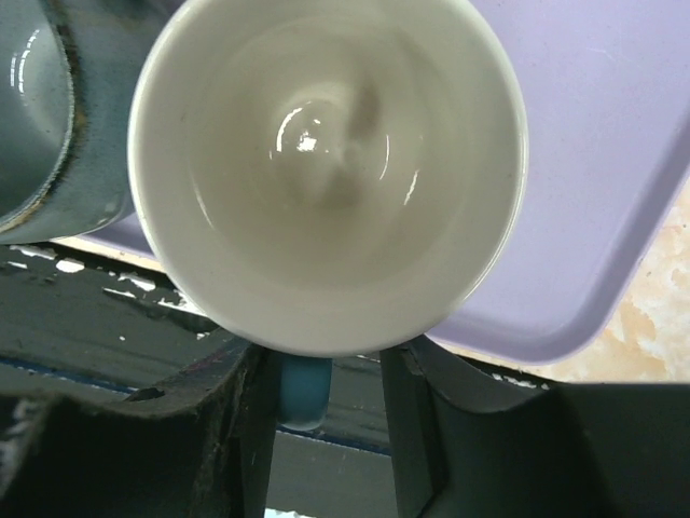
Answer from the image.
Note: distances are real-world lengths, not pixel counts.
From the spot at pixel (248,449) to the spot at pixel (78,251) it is 16.5 cm.
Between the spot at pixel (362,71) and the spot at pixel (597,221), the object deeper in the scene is the spot at pixel (597,221).
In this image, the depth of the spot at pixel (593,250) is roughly 20.2 cm.
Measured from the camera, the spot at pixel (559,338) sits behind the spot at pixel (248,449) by 13.5 cm.
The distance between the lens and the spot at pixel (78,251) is 19.5 cm.
